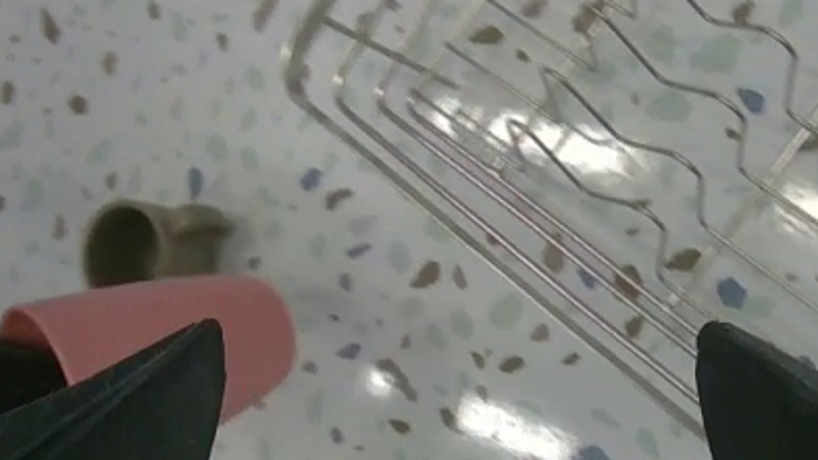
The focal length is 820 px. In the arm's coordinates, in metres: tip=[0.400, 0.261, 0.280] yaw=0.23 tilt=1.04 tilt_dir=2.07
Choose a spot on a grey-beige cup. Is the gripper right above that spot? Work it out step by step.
Grey-beige cup: pixel (138, 240)
Spot straight below the gripper: (691, 333)
Gap right in the image ≈ -0.333 m
Gap up in the image ≈ 0.056 m
Image right, in the arm's axes = (cos(yaw), sin(yaw)) = (cos(0.23), sin(0.23)) = (0.974, 0.228)
Image up, in the arm's axes = (-sin(yaw), cos(yaw)) = (-0.228, 0.974)
Move = gap right · image right + gap up · image up = -0.333 · (0.974, 0.228) + 0.056 · (-0.228, 0.974) = (-0.337, -0.021) m
Goal = tip + move = (0.400, 0.261) + (-0.337, -0.021) = (0.063, 0.240) m
Distance to move = √((-0.337)² + (-0.021)²) = 0.338 m
Lined up (within 0.02 m)? 0.338 ≥ 0.02, so no
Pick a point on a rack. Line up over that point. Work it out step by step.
Rack: pixel (785, 94)
Spot straight below the gripper: (691, 333)
Gap right in the image ≈ 0.046 m
Gap up in the image ≈ 0.110 m
Image right, in the arm's axes = (cos(yaw), sin(yaw)) = (cos(0.23), sin(0.23)) = (0.974, 0.228)
Image up, in the arm's axes = (-sin(yaw), cos(yaw)) = (-0.228, 0.974)
Move = gap right · image right + gap up · image up = 0.046 · (0.974, 0.228) + 0.110 · (-0.228, 0.974) = (0.020, 0.118) m
Goal = tip + move = (0.400, 0.261) + (0.020, 0.118) = (0.420, 0.379) m
Distance to move = √(0.020² + 0.118²) = 0.120 m
Lined up to begin with (within 0.02 m)? 0.120 ≥ 0.02, so no
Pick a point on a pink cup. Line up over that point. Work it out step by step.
Pink cup: pixel (90, 329)
Spot straight below the gripper: (691, 333)
Gap right in the image ≈ -0.183 m
Gap up in the image ≈ 0.002 m
Image right, in the arm's axes = (cos(yaw), sin(yaw)) = (cos(0.23), sin(0.23)) = (0.974, 0.228)
Image up, in the arm's axes = (-sin(yaw), cos(yaw)) = (-0.228, 0.974)
Move = gap right · image right + gap up · image up = -0.183 · (0.974, 0.228) + 0.002 · (-0.228, 0.974) = (-0.179, -0.040) m
Goal = tip + move = (0.400, 0.261) + (-0.179, -0.040) = (0.221, 0.221) m
Distance to move = √((-0.179)² + (-0.040)²) = 0.183 m
Lined up to begin with (within 0.02 m)? 0.183 ≥ 0.02, so no
